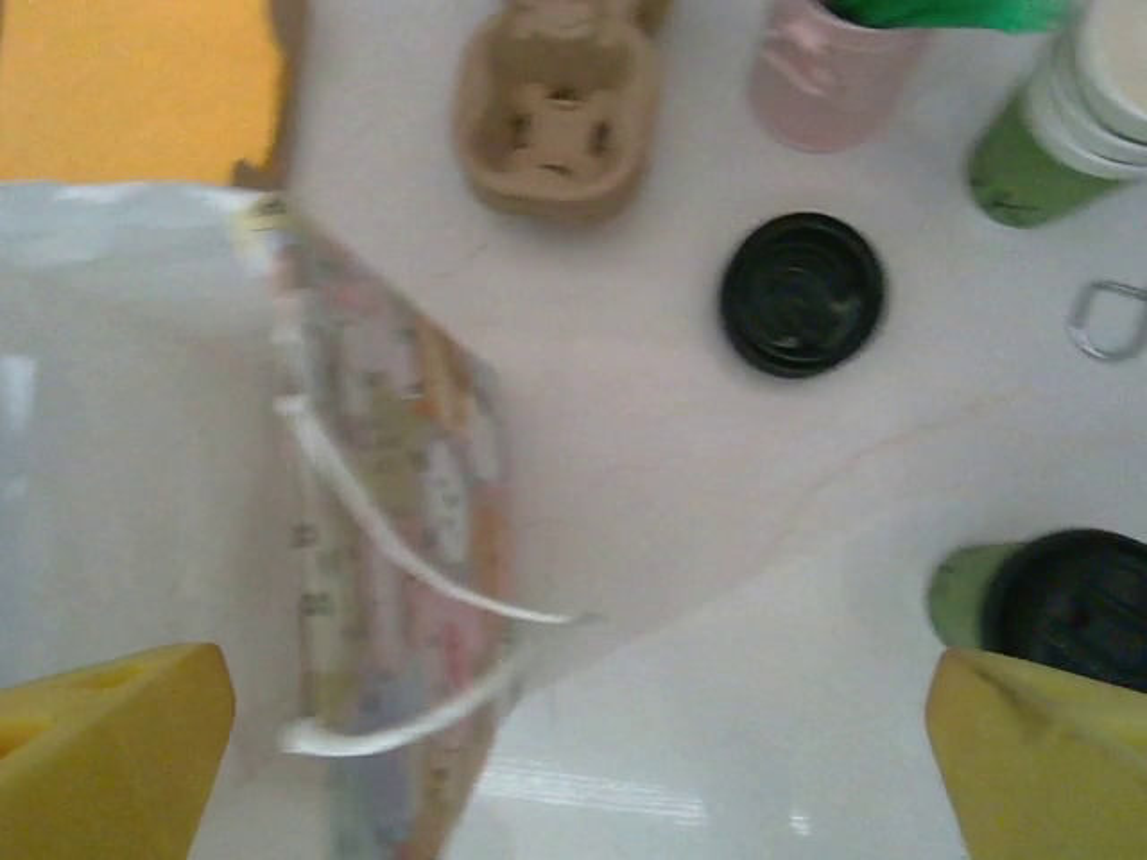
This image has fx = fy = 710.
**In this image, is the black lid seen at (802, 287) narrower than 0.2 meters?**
yes

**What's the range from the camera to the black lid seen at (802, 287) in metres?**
0.404 meters

